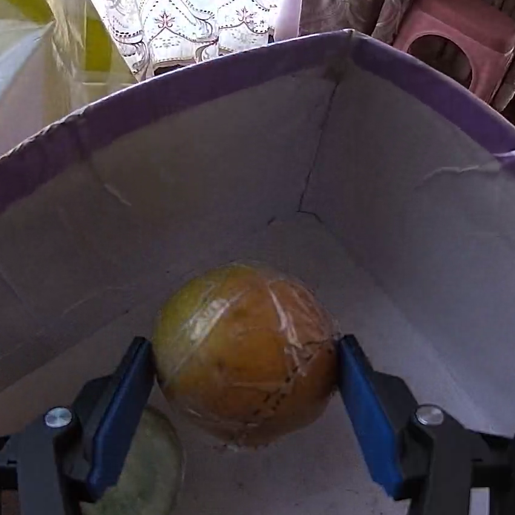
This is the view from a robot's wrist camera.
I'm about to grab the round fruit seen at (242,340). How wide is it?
Maybe 57 mm.
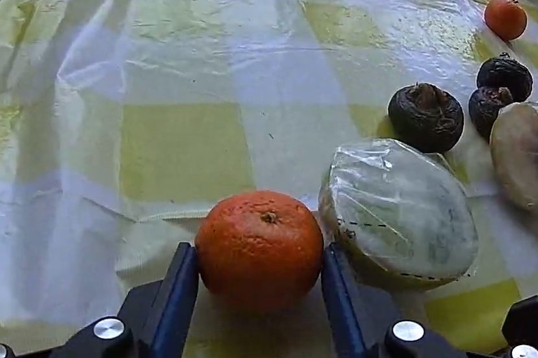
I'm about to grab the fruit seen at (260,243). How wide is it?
Maybe 37 mm.
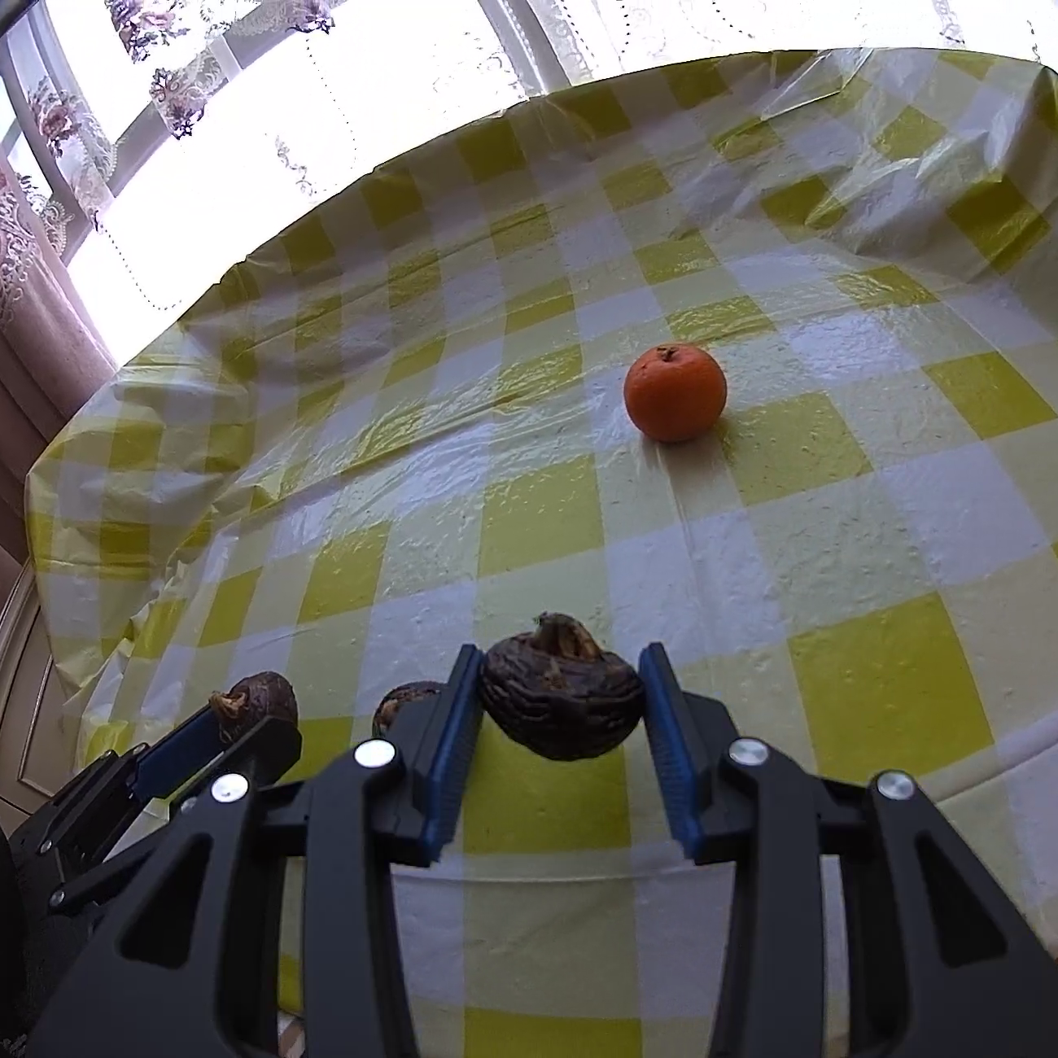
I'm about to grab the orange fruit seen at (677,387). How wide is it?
Maybe 44 mm.
